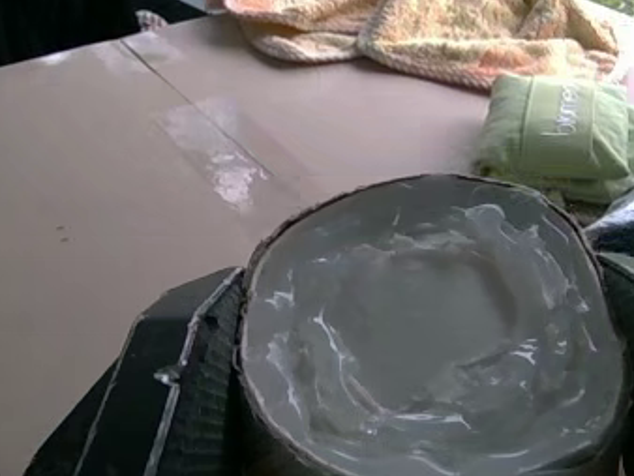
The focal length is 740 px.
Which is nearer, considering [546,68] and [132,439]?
[132,439]

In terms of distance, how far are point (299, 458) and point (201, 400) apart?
12 millimetres

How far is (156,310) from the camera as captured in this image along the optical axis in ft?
0.28

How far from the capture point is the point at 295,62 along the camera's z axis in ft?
1.80

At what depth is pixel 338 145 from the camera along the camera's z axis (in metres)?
0.45

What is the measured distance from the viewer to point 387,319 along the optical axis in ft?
0.31

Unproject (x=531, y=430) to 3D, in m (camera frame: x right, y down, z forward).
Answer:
(0.023, 0.021, 0.080)

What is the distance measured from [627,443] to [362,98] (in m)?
0.43

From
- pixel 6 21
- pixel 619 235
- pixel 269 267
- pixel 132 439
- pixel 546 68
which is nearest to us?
pixel 132 439

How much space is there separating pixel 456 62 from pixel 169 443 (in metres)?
0.49

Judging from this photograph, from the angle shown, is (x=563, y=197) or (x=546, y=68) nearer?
(x=563, y=197)

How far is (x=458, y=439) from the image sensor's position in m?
0.08

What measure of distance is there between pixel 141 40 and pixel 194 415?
0.57 m

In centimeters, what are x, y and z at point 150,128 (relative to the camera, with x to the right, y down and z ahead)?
(-10.8, -7.2, 49.1)

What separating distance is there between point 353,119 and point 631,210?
216 millimetres

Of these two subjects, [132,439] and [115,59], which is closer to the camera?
[132,439]

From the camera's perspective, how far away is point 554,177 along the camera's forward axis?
397mm

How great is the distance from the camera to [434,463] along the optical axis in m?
0.08

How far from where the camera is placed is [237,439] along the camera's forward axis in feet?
0.28

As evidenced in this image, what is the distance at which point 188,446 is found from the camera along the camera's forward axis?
0.233ft

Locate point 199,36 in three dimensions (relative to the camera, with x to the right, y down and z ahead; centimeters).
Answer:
(-9.3, -16.2, 59.6)

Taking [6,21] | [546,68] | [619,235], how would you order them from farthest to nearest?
[6,21]
[546,68]
[619,235]
